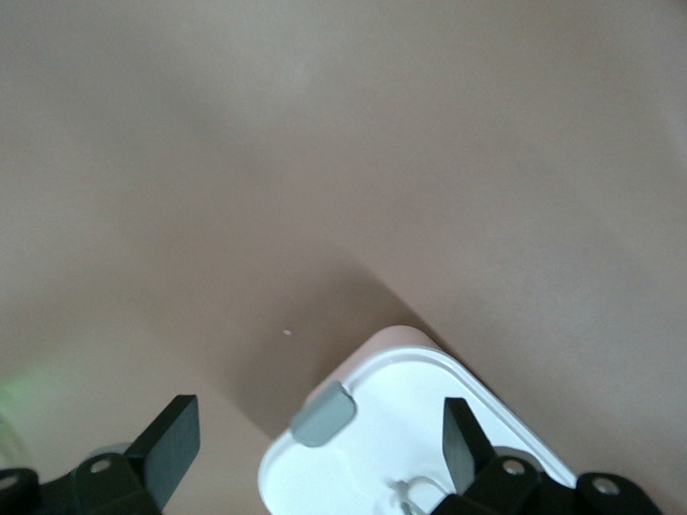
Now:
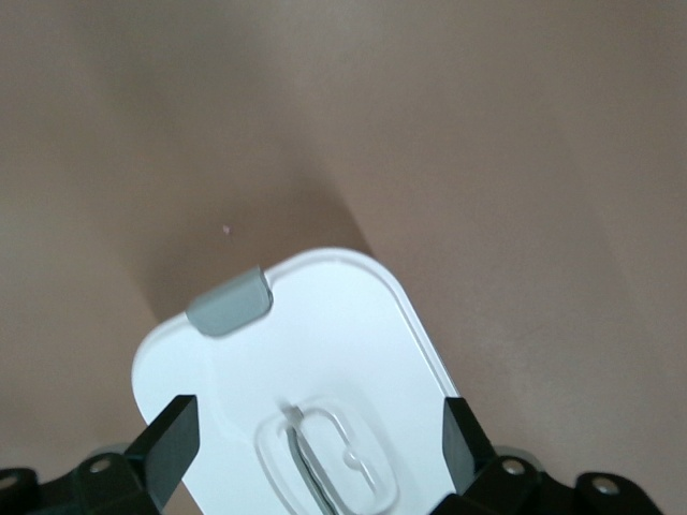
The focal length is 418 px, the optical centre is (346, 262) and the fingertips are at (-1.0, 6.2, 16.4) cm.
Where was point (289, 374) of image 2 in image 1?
[387, 457]
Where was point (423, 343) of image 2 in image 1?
[491, 404]
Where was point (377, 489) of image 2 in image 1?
out of view
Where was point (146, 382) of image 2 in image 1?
[276, 492]
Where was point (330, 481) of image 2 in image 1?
out of view
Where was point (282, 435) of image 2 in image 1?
[396, 505]
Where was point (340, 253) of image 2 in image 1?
[398, 351]
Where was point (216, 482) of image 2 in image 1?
out of view
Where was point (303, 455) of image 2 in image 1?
out of view
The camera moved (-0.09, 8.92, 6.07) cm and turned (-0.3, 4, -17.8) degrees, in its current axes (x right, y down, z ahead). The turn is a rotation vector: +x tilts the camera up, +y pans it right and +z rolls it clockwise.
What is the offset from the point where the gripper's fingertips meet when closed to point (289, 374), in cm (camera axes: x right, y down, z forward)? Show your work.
In image 1: (387, 457)
Lens distortion: small
Without the rotation = (387, 457) rotated by (0.3, -4, 17.8) degrees = (297, 453)
Shift in y = 453 - 374 = 79 px
Pixels from centre = 453 - 262 = 191 px
Depth = (focal length * move down - pixels from centre * move ahead) / shift = (418 * 8.92 - 191 * 6.07) / 79 = (3728.56 - 1159.37) / 79 = 2569.19 / 79 = 32.5 cm
Right of the camera = (x - centre x) * depth / focal length = (289 - 346) * 32.5 / 418 = -4.4 cm
Down from the camera = (y - centre y) * depth / focal length = (374 - 262) * 32.5 / 418 = 8.7 cm
Offset = (right, down, depth) - fingertips = (-4.4, 8.7, 32.5) - (-1.0, 6.2, 16.4) = (-3.4, 2.5, 16.1) cm
If I closed now, would that point be between the fingertips? no
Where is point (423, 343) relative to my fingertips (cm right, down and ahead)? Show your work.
In image 1: (491, 404)
Lens distortion: small
Without the rotation = (491, 404) rotated by (0.3, -4, 17.8) degrees = (411, 431)
Shift in y = 431 - 343 = 88 px
Pixels from centre = 431 - 262 = 169 px
Depth = (focal length * move down - pixels from centre * move ahead) / shift = (418 * 8.92 - 169 * 6.07) / 88 = (3728.56 - 1025.83) / 88 = 2702.73 / 88 = 30.7 cm
Right of the camera = (x - centre x) * depth / focal length = (423 - 346) * 30.7 / 418 = 5.7 cm
Down from the camera = (y - centre y) * depth / focal length = (343 - 262) * 30.7 / 418 = 5.9 cm
Offset = (right, down, depth) - fingertips = (5.7, 5.9, 30.7) - (-1.0, 6.2, 16.4) = (6.7, -0.3, 14.3) cm
If I closed now, would that point be between the fingertips? no
